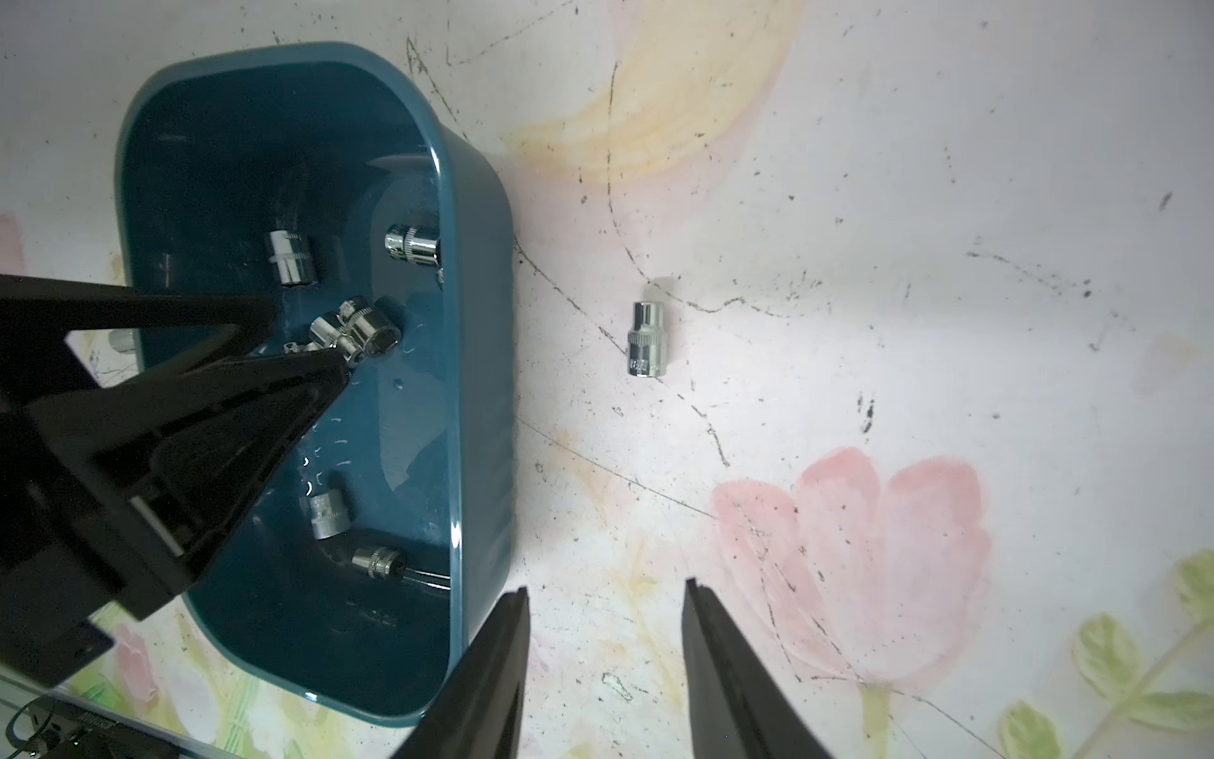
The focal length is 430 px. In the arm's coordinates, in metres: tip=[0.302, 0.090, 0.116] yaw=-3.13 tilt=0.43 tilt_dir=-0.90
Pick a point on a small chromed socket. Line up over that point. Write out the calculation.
Small chromed socket: pixel (647, 336)
Spot straight below the gripper: (665, 461)
Offset right in the picture ≈ -0.007 m
Offset up in the picture ≈ 0.054 m
Picture right, in the arm's axes = (cos(yaw), sin(yaw)) = (cos(-3.13), sin(-3.13)) = (-1.000, -0.012)
Picture up, in the arm's axes = (-sin(yaw), cos(yaw)) = (0.012, -1.000)
Move = offset right · picture right + offset up · picture up = -0.007 · (-1.000, -0.012) + 0.054 · (0.012, -1.000) = (0.008, -0.054) m
New position = tip + move = (0.302, 0.090) + (0.008, -0.054) = (0.310, 0.036) m
Distance to move = √(0.008² + (-0.054)²) = 0.055 m
Already lined up (within 0.02 m)? 0.055 ≥ 0.02, so no
